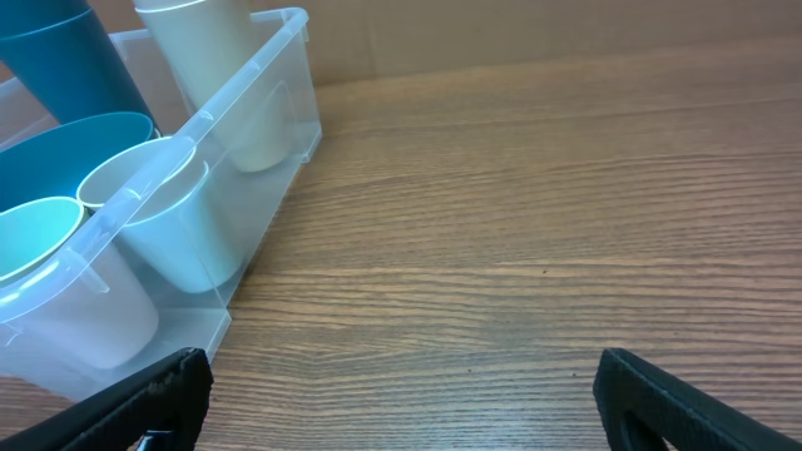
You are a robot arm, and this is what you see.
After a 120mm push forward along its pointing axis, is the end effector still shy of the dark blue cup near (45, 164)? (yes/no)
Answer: yes
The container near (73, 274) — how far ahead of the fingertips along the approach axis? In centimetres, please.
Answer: approx. 7.1cm
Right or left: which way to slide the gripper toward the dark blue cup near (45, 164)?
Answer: left
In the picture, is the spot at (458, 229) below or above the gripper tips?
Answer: above
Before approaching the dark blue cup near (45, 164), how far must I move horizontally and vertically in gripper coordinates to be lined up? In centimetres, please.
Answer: 33.2cm left / 3.5cm down
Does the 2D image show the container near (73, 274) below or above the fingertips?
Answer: above
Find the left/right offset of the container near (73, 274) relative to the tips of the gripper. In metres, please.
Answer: 0.136m left
